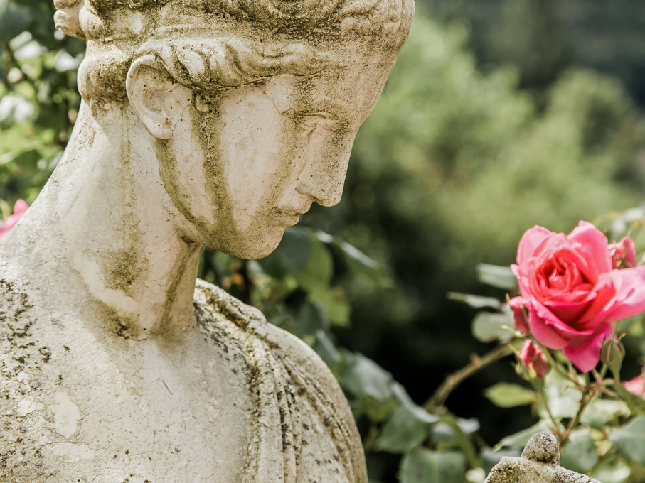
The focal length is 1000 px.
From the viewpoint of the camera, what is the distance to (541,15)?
46857mm

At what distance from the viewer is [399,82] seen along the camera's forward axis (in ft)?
67.6

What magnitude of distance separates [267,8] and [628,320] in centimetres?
120

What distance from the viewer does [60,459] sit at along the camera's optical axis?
1.19 meters

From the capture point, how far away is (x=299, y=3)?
1.15 m

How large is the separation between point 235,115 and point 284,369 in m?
0.44

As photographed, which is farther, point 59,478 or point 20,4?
point 20,4

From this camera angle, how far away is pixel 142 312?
1.30 meters

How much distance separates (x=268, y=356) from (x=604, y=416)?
92 centimetres

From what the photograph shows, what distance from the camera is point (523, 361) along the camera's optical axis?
1736 mm

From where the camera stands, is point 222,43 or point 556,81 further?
point 556,81

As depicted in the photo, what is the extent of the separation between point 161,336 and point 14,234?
23 cm

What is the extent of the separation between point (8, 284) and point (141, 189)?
21 centimetres

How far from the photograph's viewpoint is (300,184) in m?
1.27

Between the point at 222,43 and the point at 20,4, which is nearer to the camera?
the point at 222,43

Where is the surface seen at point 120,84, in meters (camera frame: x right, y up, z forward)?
(-0.25, 0.19, 1.22)

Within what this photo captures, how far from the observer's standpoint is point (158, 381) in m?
1.29

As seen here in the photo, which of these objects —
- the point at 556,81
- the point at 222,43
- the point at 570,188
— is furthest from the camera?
the point at 556,81

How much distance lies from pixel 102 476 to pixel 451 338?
33.0 ft

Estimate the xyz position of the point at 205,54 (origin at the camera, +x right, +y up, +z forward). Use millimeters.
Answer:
(-137, 218, 1161)

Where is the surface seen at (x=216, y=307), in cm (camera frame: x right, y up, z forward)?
(-16, -10, 156)

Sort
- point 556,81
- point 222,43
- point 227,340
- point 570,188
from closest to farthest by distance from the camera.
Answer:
point 222,43, point 227,340, point 570,188, point 556,81

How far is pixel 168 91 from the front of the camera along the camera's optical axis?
119cm
